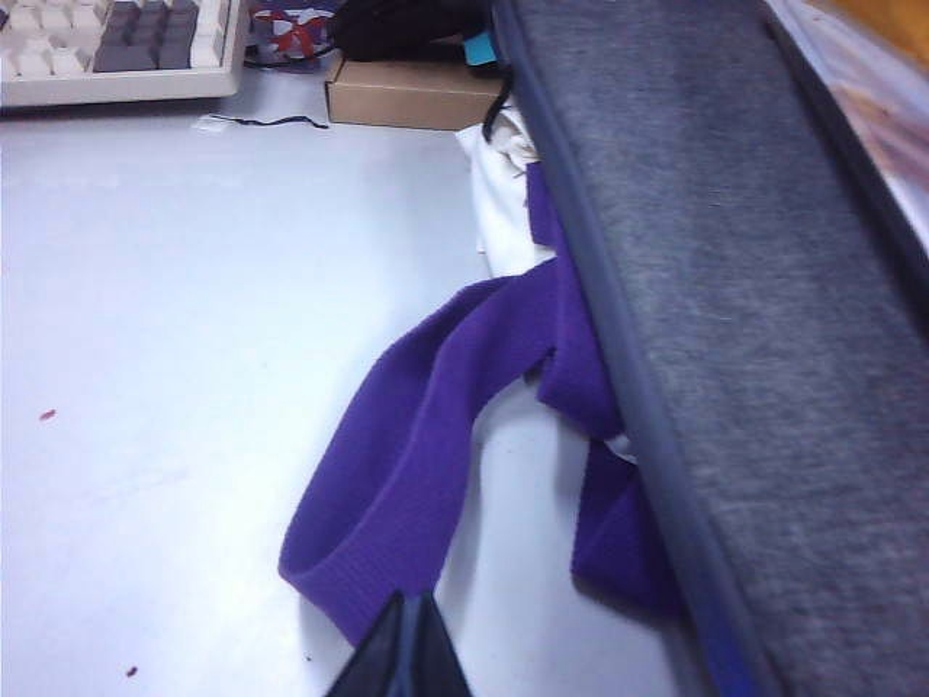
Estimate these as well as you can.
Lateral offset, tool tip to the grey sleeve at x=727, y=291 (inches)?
Right by 3.4 inches.
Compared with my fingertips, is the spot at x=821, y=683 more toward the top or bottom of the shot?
Bottom.
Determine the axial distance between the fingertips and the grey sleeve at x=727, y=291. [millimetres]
126 millimetres.
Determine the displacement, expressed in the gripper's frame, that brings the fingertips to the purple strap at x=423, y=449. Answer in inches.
Left by 0.4 inches, down by 2.3 inches and forward by 4.0 inches.
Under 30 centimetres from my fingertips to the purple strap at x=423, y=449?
Yes.
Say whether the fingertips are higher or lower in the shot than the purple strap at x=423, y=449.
Lower.
